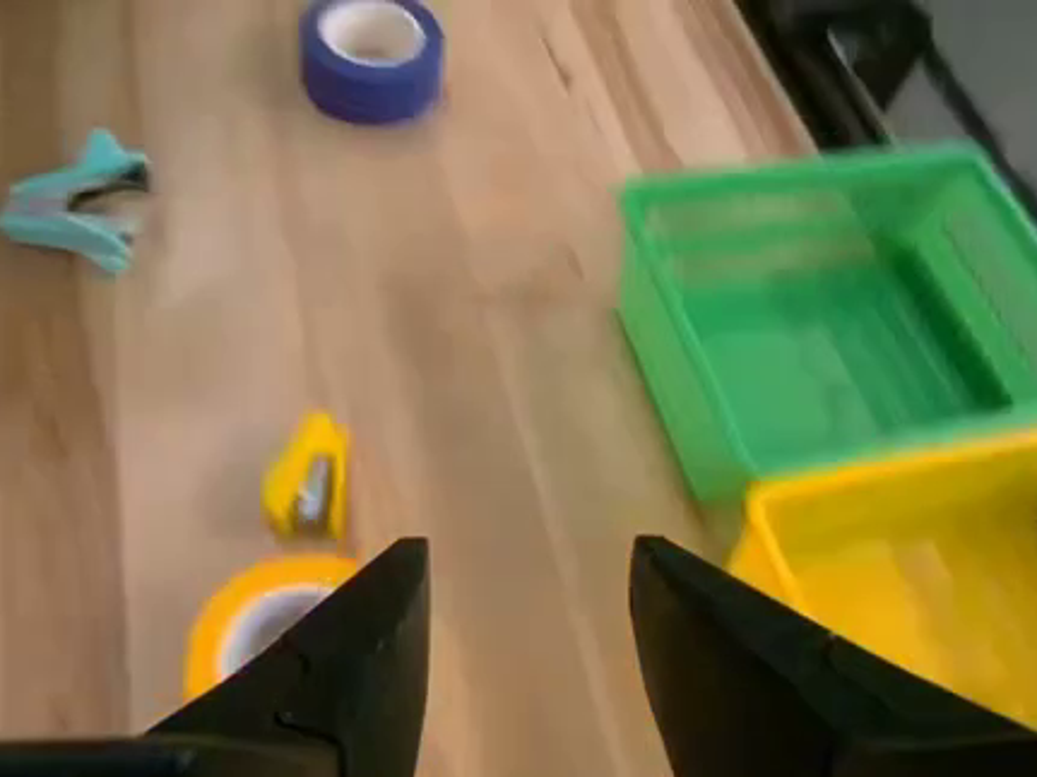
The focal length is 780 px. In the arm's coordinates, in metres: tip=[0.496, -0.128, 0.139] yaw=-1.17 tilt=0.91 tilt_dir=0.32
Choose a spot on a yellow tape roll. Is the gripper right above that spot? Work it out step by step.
Yellow tape roll: at (249, 619)
Where the gripper would land: (452, 740)
Error right in the image ≈ -0.059 m
Error up in the image ≈ 0.026 m
Image right, in the arm's axes = (cos(yaw), sin(yaw)) = (cos(-1.17), sin(-1.17)) = (0.390, -0.921)
Image up, in the arm's axes = (-sin(yaw), cos(yaw)) = (0.921, 0.390)
Move = error right * image right + error up * image up = -0.059 * (0.390, -0.921) + 0.026 * (0.921, 0.390) = (0.001, 0.064) m
New position = tip + move = (0.496, -0.128) + (0.001, 0.064) = (0.497, -0.064) m
Length of the move = sqrt(0.001^2 + 0.064^2) = 0.064 m
Lined up (within 0.02 m)? 0.064 >= 0.02, so no
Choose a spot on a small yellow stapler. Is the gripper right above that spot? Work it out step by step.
Small yellow stapler: at (311, 477)
Where the gripper would land: (452, 740)
Error right in the image ≈ -0.048 m
Error up in the image ≈ 0.075 m
Image right, in the arm's axes = (cos(yaw), sin(yaw)) = (cos(-1.17), sin(-1.17)) = (0.390, -0.921)
Image up, in the arm's axes = (-sin(yaw), cos(yaw)) = (0.921, 0.390)
Move = error right * image right + error up * image up = -0.048 * (0.390, -0.921) + 0.075 * (0.921, 0.390) = (0.050, 0.073) m
New position = tip + move = (0.496, -0.128) + (0.050, 0.073) = (0.546, -0.055) m
Length of the move = sqrt(0.050^2 + 0.073^2) = 0.088 m
Lined up (within 0.02 m)? 0.088 >= 0.02, so no
